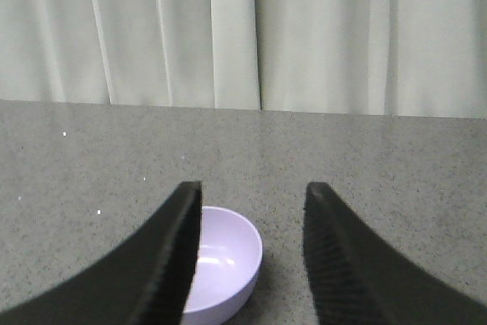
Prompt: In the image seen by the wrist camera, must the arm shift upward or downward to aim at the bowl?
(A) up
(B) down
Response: B

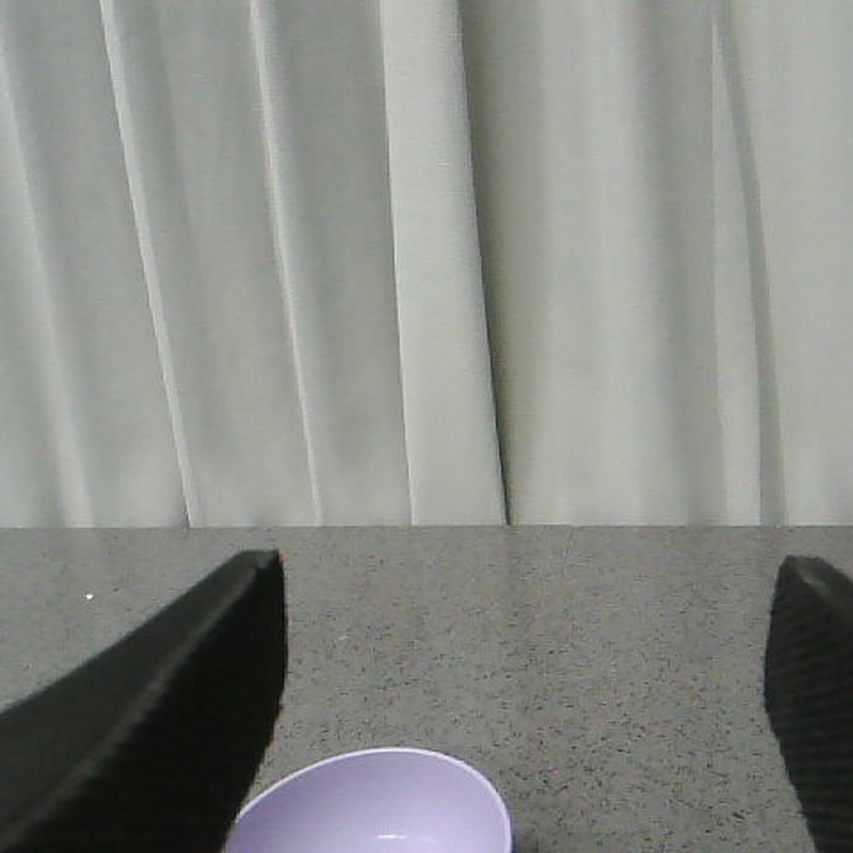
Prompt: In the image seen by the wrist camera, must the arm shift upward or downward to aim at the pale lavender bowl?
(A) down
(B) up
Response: A

